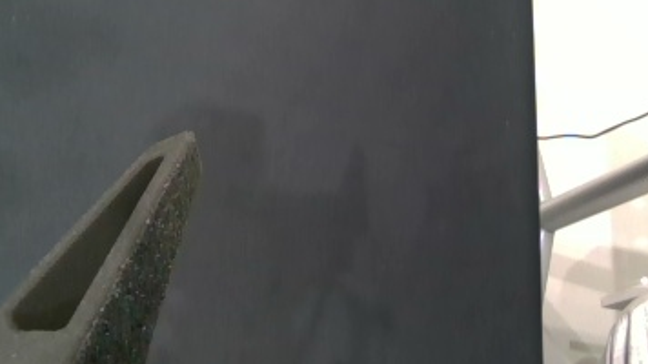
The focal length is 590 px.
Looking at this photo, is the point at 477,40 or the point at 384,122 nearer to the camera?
the point at 384,122

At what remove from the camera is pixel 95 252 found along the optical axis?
0.095 m

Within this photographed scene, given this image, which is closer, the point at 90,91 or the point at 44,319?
the point at 44,319

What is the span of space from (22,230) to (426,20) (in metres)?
0.311

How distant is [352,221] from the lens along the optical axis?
1.266 ft

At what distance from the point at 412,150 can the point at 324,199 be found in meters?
0.076

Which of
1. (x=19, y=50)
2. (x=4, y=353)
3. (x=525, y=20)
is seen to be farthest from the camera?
(x=525, y=20)

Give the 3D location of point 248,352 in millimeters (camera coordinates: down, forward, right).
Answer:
(97, 344, -42)

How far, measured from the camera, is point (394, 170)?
0.406 meters

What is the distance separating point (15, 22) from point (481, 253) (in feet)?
1.075

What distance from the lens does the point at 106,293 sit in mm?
86

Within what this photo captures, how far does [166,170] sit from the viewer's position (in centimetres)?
11.1

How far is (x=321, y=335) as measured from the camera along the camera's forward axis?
1.173 ft

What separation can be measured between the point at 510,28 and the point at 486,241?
0.614 feet

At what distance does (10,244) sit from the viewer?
32.6 centimetres

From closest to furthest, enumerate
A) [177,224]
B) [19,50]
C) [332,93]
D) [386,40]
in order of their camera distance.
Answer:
[177,224] → [19,50] → [332,93] → [386,40]

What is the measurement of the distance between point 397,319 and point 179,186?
0.931ft

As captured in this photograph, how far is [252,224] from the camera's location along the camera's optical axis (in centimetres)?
36.7

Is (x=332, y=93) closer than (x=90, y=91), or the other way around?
(x=90, y=91)

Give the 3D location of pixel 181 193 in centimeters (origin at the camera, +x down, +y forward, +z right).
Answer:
(0.2, 11.6, -2.7)

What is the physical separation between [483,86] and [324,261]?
191 millimetres

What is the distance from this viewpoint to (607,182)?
0.917 meters

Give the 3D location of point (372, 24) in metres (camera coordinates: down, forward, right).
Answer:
(-0.118, 0.439, 0.037)
